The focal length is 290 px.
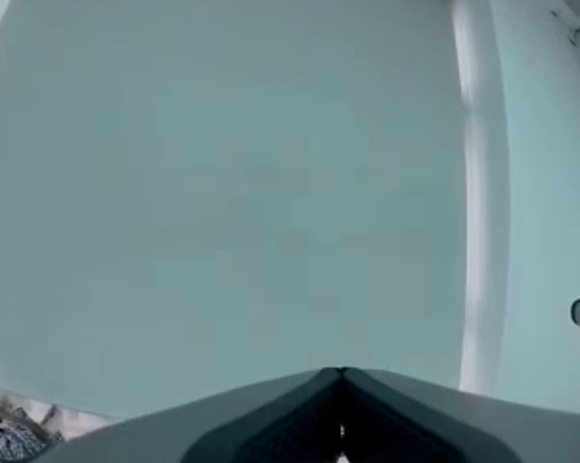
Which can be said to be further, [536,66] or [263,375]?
[536,66]

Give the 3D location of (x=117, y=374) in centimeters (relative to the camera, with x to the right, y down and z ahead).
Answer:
(-47.1, 37.8, 69.7)

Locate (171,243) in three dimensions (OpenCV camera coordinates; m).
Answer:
(-0.308, 0.033, 0.740)

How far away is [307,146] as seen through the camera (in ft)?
2.701

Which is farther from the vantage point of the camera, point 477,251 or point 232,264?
point 477,251

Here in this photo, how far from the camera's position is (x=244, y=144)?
783 mm

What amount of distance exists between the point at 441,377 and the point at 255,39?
130.8cm

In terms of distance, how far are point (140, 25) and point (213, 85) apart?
0.302m

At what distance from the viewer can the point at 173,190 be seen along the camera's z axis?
74.2cm

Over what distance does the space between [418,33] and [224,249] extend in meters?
1.085

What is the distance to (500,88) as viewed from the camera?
0.817m

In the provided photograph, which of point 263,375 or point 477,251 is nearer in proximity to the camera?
point 263,375

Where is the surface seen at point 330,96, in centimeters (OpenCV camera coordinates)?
(11.7, -42.3, 84.4)

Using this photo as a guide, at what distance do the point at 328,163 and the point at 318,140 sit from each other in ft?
0.245

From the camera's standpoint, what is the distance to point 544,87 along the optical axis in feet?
2.950

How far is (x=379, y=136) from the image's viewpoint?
877mm

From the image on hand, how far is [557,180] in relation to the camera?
88.8cm

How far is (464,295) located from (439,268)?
0.551 ft

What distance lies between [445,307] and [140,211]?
0.999 meters

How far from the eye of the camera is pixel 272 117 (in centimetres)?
80.2

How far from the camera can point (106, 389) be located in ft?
2.249
